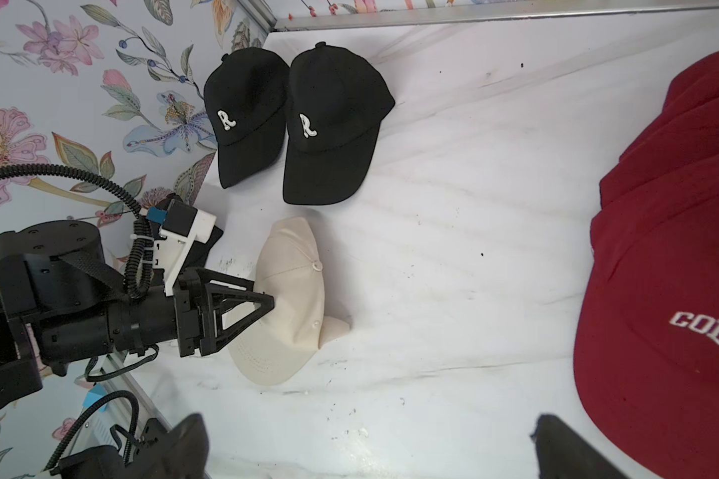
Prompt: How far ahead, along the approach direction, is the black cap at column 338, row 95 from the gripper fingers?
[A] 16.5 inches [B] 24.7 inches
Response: [A] 16.5 inches

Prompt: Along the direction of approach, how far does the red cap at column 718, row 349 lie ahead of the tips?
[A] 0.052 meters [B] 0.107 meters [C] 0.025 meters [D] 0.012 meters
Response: [B] 0.107 meters

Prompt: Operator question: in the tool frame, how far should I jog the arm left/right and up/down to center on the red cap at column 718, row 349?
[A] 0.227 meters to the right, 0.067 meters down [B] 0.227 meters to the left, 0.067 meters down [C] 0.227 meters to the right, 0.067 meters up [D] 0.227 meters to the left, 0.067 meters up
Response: [A] 0.227 meters to the right, 0.067 meters down

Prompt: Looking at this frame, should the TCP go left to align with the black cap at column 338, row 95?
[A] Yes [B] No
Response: [A] Yes

